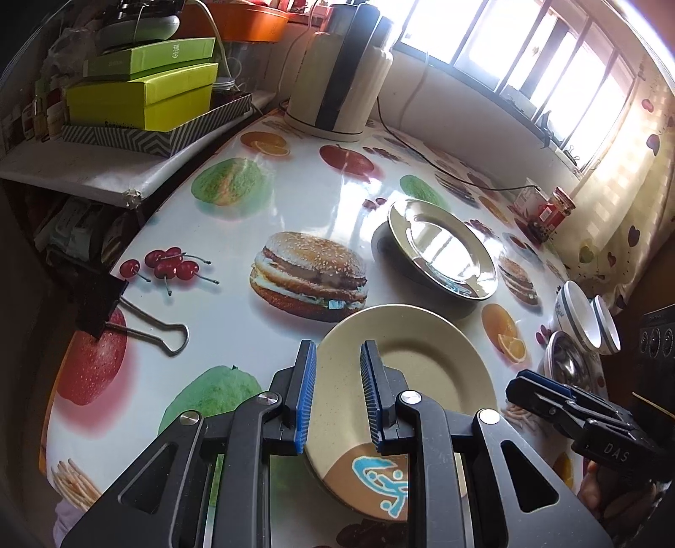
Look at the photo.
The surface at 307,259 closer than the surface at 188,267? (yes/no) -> No.
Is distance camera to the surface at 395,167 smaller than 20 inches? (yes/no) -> Yes.
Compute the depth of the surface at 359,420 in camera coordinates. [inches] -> 5.4
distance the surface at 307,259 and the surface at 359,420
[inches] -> 5.2
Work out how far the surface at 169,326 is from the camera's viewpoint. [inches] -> 5.7
